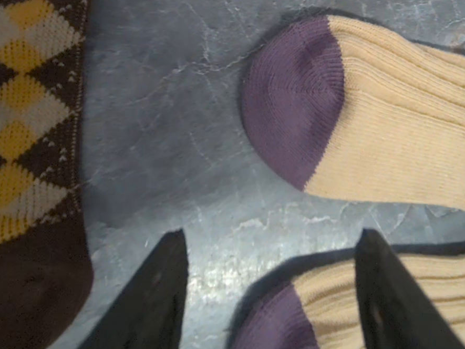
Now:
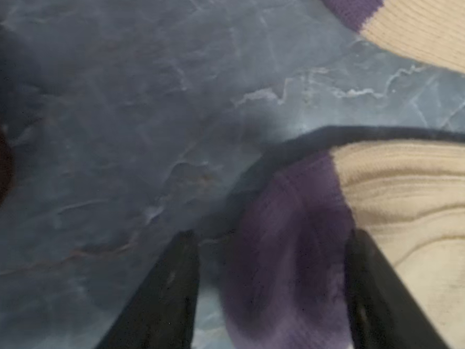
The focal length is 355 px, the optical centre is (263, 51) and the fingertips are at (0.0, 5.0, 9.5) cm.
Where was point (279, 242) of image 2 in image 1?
out of view
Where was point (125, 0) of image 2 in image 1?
[166, 162]
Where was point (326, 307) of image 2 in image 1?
out of view
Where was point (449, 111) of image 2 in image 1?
[387, 231]
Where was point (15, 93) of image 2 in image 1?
[91, 228]
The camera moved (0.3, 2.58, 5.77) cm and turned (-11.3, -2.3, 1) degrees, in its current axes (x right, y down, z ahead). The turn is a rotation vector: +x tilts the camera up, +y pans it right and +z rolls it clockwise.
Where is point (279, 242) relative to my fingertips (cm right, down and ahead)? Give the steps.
Same point in image 1: out of view, so can't triangulate
Estimated depth ≈ 10.1 cm
Right of the camera ≈ 0.4 cm
Down from the camera ≈ 5.1 cm
From the fingertips = (right, down, depth) - fingertips = (0.4, 5.1, 10.1) - (0.0, 5.0, 9.5) = (0.4, 0.1, 0.6) cm
Between the fingers? yes
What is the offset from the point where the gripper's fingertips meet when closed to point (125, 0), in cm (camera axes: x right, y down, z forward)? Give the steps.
Same point in image 1: (166, 162)
Lens distortion: small, but non-square pixels can throw off triangulation
Estimated depth ≈ 9.2 cm
Right of the camera = (x - centre x) · depth / focal length = (125 - 263) · 9.2 / 355 = -3.6 cm
Down from the camera = (y - centre y) · depth / focal length = (0 - 51) · 9.2 / 355 = -1.3 cm
From the fingertips = (right, down, depth) - fingertips = (-3.6, -1.3, 9.2) - (0.0, 5.0, 9.5) = (-3.6, -6.3, -0.3) cm
Between the fingers? no
